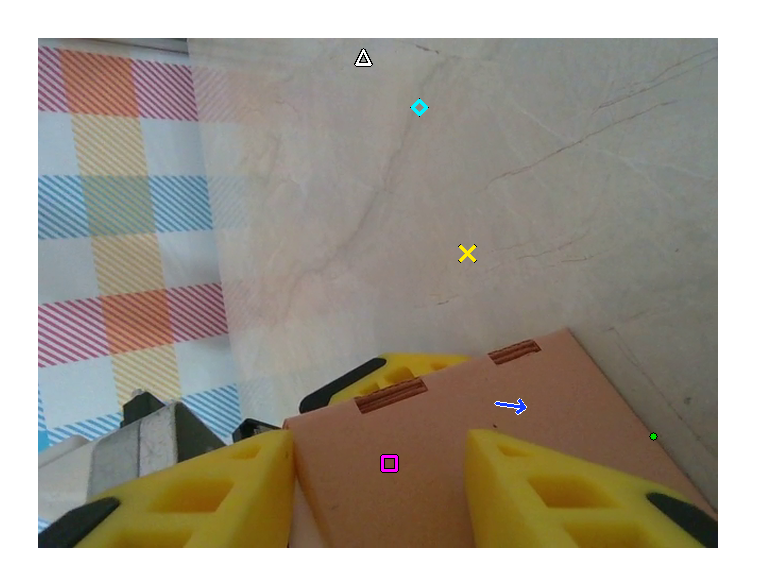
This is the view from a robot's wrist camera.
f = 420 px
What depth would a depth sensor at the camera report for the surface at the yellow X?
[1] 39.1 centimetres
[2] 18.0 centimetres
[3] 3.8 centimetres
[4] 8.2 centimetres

2

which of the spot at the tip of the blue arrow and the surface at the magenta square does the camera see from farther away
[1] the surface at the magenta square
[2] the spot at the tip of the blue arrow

2

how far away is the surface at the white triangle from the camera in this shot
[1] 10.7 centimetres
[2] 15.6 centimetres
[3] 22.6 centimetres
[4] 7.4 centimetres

3

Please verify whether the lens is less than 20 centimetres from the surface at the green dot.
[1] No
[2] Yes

2

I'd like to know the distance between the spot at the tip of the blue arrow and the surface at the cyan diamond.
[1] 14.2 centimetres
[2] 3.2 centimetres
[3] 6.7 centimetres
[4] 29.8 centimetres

1

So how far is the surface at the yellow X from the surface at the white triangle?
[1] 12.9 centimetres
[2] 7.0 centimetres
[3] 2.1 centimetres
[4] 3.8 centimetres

1

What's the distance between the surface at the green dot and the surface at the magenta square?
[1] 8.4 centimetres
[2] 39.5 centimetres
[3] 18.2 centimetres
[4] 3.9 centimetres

1

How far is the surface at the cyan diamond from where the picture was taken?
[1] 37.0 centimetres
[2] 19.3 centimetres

2

